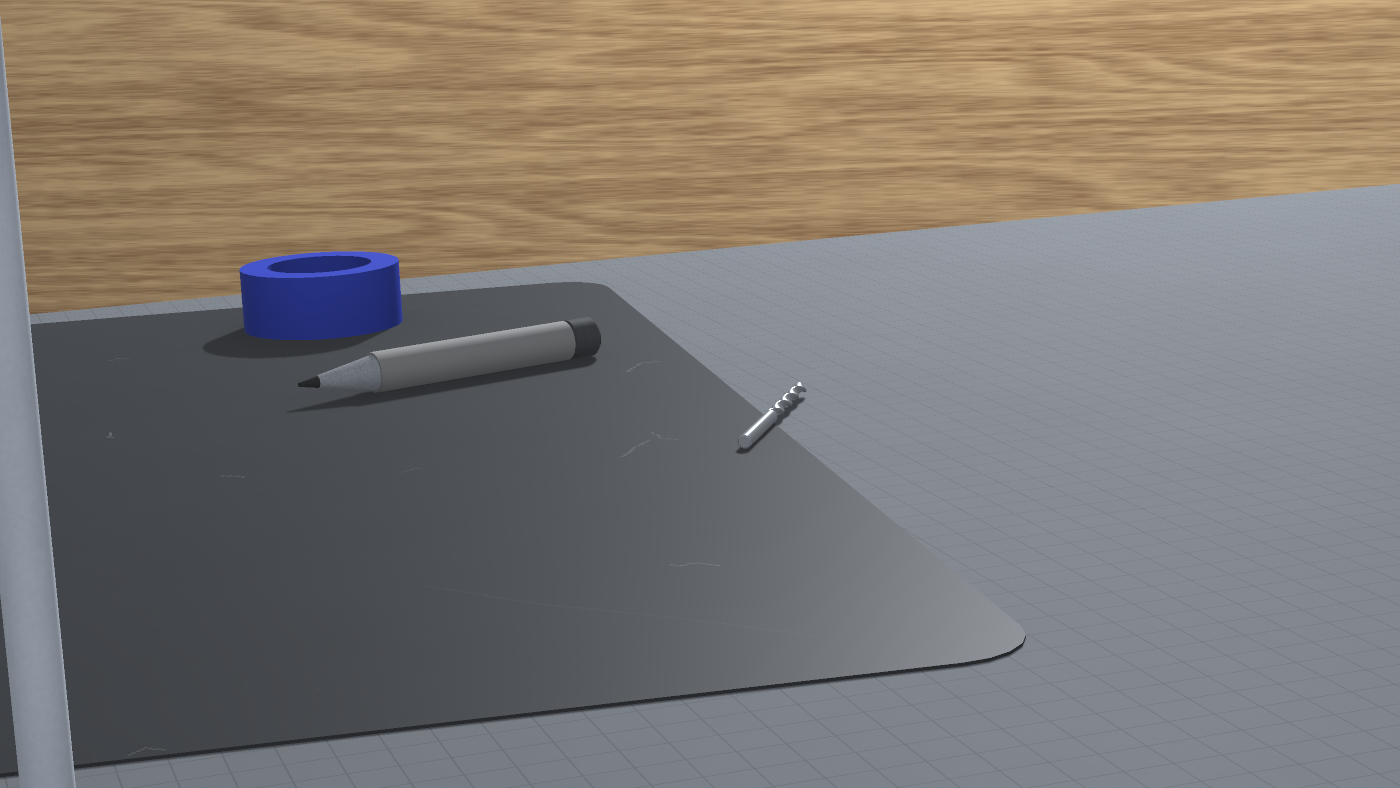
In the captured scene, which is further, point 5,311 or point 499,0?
point 499,0

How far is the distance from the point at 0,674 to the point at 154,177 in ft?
12.017

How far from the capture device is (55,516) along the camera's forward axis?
0.585 meters

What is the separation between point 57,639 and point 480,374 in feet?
1.318

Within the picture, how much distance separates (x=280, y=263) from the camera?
80.9cm

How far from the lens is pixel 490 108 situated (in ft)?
12.943

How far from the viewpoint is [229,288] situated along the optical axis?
160.05 inches

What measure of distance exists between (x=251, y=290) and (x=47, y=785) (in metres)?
0.477

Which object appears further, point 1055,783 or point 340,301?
point 340,301

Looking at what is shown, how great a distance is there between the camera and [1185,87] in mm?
3794

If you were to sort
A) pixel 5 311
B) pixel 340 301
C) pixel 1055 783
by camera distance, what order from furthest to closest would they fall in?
pixel 340 301, pixel 1055 783, pixel 5 311

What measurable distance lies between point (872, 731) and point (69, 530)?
22.4 centimetres

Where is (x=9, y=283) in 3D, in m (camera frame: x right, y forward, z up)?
(-0.082, 0.307, 0.013)

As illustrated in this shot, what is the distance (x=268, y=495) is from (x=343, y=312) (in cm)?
19.2

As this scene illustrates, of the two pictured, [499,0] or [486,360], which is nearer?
[486,360]

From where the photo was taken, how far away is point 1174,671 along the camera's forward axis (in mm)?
449

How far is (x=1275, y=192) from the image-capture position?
12.497ft

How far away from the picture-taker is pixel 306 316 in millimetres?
779

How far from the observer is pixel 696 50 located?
3.882 m

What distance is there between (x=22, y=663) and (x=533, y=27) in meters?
3.644

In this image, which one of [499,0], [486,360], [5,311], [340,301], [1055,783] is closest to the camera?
[5,311]

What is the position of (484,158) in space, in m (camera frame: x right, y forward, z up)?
(-0.329, 3.963, 0.360)

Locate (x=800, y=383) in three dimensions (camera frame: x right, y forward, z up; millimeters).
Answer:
(26, 678, 3)
